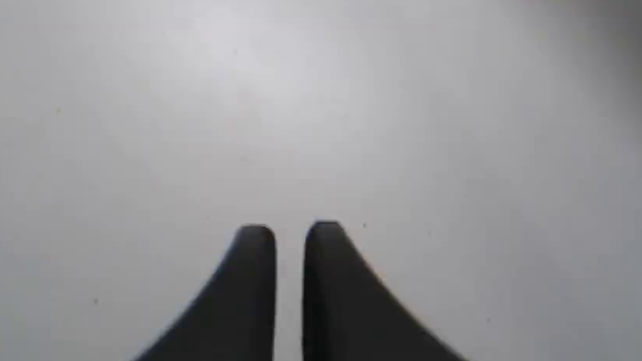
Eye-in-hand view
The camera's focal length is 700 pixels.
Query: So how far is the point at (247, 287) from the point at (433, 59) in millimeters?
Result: 193 mm
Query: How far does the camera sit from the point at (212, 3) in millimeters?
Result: 267 mm
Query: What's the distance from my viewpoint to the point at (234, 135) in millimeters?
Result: 262 mm
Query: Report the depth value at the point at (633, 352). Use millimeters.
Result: 265 mm
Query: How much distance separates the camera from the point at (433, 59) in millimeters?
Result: 269 mm
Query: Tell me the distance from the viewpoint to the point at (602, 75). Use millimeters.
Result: 274 mm
